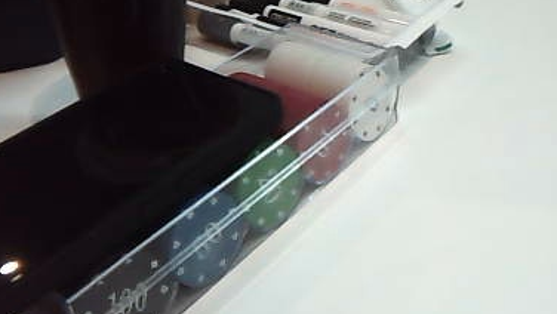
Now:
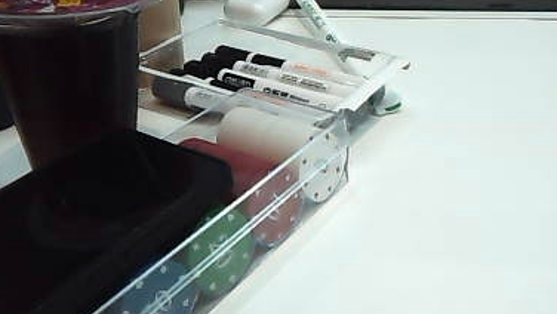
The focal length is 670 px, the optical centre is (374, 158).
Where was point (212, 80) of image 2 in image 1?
[258, 16]
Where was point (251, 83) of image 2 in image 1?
[297, 20]
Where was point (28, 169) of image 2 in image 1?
[76, 98]
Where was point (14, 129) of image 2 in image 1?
[61, 61]
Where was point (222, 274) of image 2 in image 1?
[271, 210]
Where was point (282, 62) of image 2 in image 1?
[329, 0]
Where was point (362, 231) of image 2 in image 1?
[411, 172]
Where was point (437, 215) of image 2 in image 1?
[490, 158]
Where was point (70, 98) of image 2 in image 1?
[117, 26]
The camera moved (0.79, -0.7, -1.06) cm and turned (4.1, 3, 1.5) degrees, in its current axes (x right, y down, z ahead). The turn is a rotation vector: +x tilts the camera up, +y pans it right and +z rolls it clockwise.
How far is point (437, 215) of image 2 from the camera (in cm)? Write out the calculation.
In image 1: (490, 158)
Lens distortion: small
Corrected for the turn = (490, 158) rotated by (-4.1, -3, -1.5) degrees = (455, 203)
Shift in x = 455 - 437 = 18 px
Pixels from centre = 455 - 374 = 81 px
Depth = (focal length × move right - pixels from centre × move ahead) / shift = (670 × 0.79 - 81 × (-1.06)) / 18 = (529.3 - (-85.86)) / 18 = 615.16 / 18 = 34.2 cm
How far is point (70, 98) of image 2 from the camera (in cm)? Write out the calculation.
In image 1: (117, 26)
Lens distortion: small
Corrected for the turn = (117, 26) rotated by (-4.1, -3, -1.5) degrees = (76, 80)
Shift in y = 80 - 98 = -18 px
Pixels from centre = 80 - 158 = -78 px
Depth = (focal length × move down - pixels from centre × move ahead) / shift = (670 × (-0.7) - (-78) × (-1.06)) / (-18) = (-469 - 82.68) / (-18) = -551.68 / (-18) = 30.6 cm
